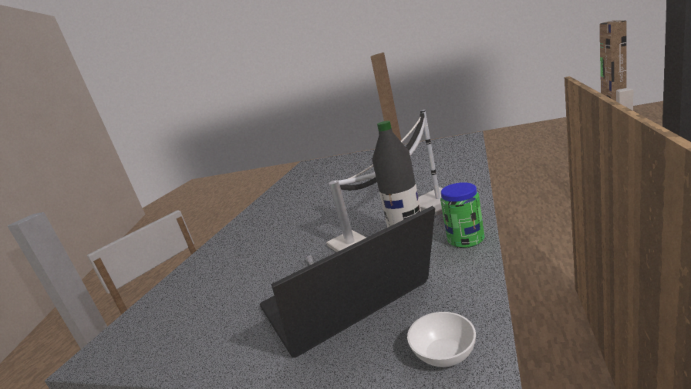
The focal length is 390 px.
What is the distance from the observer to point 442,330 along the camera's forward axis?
653 mm

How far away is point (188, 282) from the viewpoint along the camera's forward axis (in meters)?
1.078

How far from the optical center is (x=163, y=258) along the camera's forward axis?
1.811 metres

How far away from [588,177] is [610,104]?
417 mm

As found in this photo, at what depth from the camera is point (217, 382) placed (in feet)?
2.253

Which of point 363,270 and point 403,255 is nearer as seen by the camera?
point 363,270

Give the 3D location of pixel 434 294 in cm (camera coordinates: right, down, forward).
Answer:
(17.5, 19.6, 76.6)

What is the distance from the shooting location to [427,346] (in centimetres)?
63.9

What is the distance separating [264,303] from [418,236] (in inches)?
15.17

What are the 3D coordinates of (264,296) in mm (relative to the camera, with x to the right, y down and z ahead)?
(-190, 239, 912)

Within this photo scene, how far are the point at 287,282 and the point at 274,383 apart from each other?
0.657ft

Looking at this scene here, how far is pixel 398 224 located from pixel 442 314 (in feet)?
0.547

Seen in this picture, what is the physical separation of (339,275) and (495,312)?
28.3cm

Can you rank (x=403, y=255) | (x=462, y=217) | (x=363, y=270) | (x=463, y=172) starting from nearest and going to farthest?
(x=363, y=270) < (x=403, y=255) < (x=462, y=217) < (x=463, y=172)

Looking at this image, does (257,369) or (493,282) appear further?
(493,282)

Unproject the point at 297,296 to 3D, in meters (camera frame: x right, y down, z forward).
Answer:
(-0.076, 0.160, 0.612)

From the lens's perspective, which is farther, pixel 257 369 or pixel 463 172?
pixel 463 172

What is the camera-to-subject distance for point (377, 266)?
68.6cm

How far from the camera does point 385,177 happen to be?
881 millimetres

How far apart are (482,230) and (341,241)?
1.185 feet

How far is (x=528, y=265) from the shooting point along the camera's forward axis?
2.212m

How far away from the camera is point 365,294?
0.712m

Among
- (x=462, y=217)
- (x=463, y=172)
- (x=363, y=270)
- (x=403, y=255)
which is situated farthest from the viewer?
(x=463, y=172)
